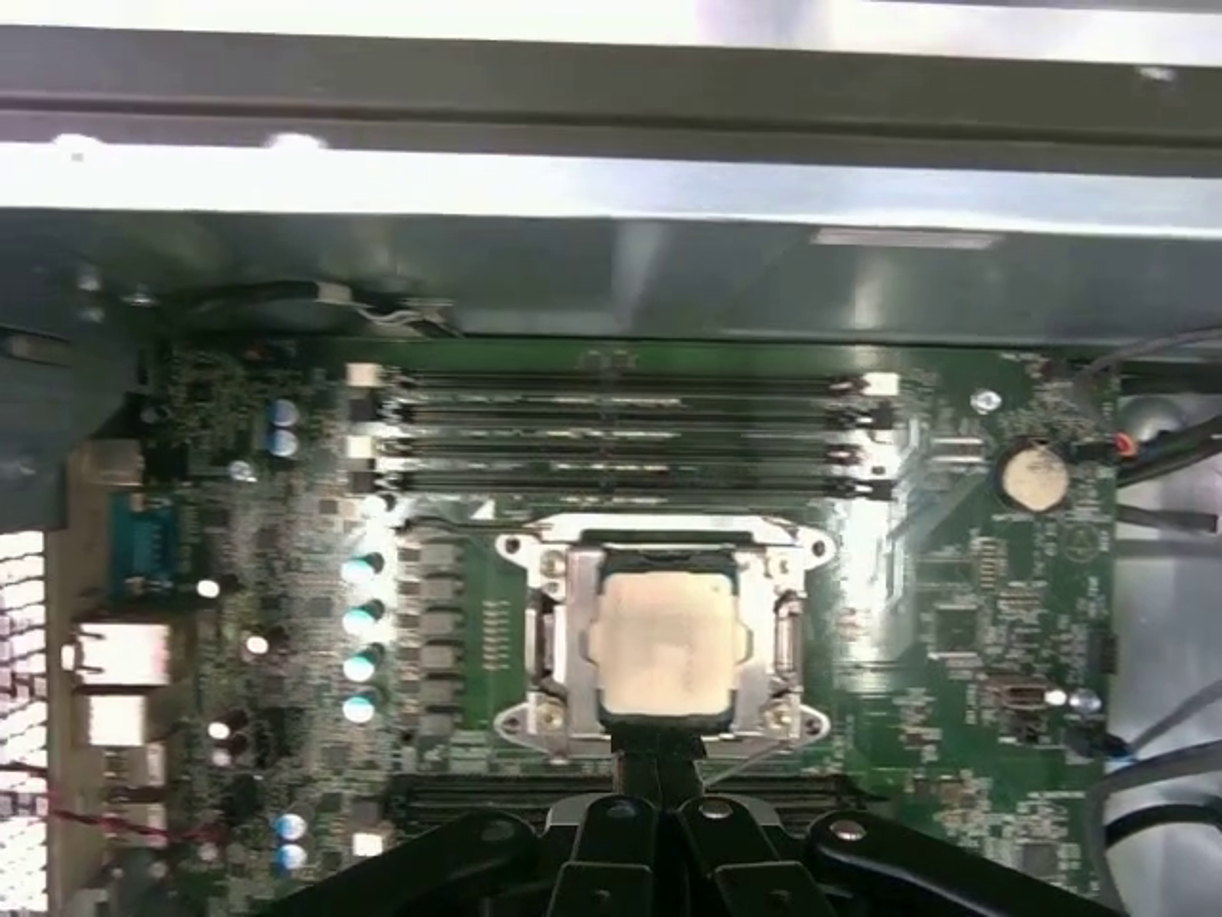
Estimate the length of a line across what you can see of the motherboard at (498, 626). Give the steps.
Actual span ~ 30.3 cm
Edge pixels: (96, 626), (1108, 626)
Span in pixels = 1108 - 96 = 1012 px
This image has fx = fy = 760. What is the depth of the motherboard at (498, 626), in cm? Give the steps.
Depth = focal length * actual span / span in pixels = 760 * 30.3 / 1012 = 22.8 cm
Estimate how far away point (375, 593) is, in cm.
23.4
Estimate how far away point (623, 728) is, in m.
0.231
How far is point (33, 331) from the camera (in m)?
0.151
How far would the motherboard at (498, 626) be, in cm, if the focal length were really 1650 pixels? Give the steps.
Depth = focal length * actual span / span in pixels = 1650 * 30.3 / 1012 = 49.4 cm
